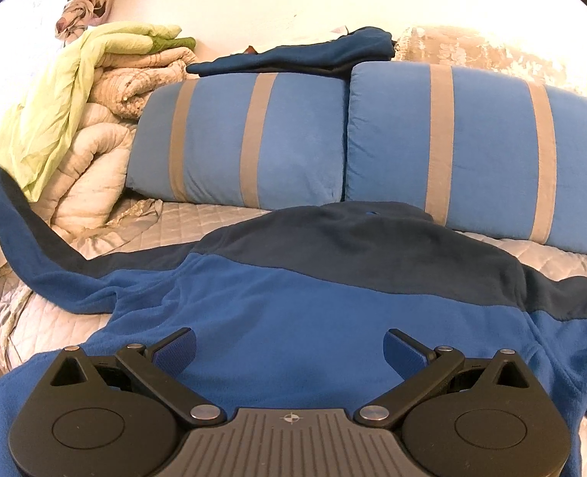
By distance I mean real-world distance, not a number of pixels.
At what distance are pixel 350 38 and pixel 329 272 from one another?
1.549ft

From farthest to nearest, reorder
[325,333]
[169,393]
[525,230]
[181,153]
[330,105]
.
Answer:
[181,153], [330,105], [525,230], [325,333], [169,393]

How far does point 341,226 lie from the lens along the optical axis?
0.401 meters

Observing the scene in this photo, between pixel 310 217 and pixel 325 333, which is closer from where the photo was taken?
pixel 325 333

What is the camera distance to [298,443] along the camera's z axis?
4.6 centimetres

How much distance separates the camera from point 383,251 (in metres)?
0.359

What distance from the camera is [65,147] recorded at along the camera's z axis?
48.5 centimetres

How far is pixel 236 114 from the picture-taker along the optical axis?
0.552 m

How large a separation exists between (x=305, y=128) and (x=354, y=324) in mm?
381

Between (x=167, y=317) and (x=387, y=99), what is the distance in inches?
18.69

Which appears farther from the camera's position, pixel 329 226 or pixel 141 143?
pixel 141 143

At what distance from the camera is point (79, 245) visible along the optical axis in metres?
0.522

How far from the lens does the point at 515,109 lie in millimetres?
361

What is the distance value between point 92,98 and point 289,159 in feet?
2.167

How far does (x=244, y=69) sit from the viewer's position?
1.843ft

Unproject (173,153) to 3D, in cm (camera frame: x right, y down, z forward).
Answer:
(-28.2, -20.6, 63.4)

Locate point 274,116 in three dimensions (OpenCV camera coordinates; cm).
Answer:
(-3.5, -23.6, 52.6)

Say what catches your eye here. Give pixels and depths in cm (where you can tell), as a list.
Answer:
- blue fleece jacket (294,301): 30.0 cm
- yellow-green sheet (56,120)
- quilted bed cover (202,220): 60.5 cm
- dark garment (313,51): 50.1 cm
